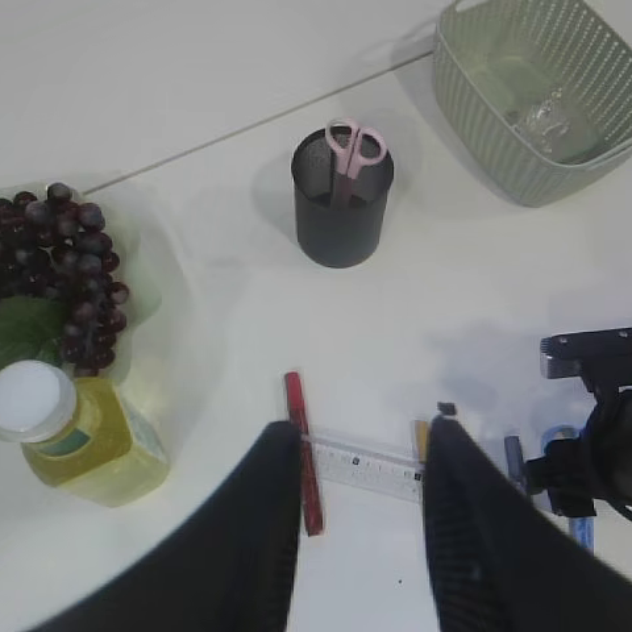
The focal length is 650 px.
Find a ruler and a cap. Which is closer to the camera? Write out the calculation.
Ruler: pixel (346, 464), depth ~ 52.6 cm
Cap: pixel (30, 398), depth ~ 33.2 cm
Depths: 33.2 < 52.6
Closer to the camera: cap
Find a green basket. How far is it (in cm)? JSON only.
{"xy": [545, 95], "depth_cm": 69.2}
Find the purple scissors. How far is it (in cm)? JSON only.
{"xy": [349, 161], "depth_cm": 54.9}
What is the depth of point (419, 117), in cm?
67.9
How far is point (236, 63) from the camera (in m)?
0.695
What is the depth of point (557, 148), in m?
0.657
